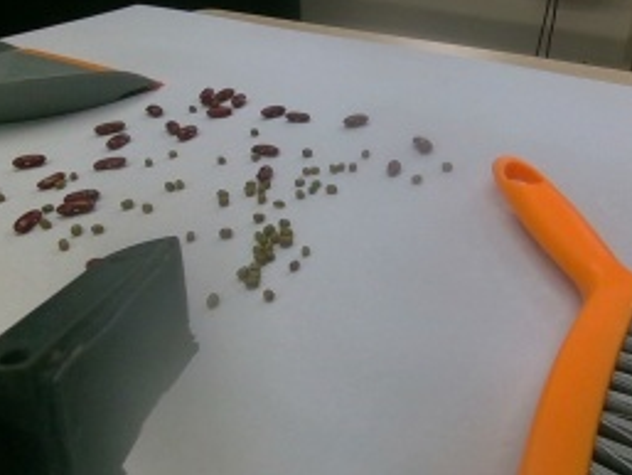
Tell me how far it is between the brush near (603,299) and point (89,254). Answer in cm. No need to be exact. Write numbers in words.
Twenty-one centimetres.
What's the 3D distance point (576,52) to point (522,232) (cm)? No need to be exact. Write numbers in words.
One hundred thirty-four centimetres.
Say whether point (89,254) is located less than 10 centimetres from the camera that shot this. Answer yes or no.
No.
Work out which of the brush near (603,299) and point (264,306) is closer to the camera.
The brush near (603,299).
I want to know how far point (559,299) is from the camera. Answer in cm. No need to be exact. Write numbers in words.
Nineteen centimetres.
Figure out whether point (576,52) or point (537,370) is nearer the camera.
Point (537,370).
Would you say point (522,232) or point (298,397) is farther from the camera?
Point (522,232).
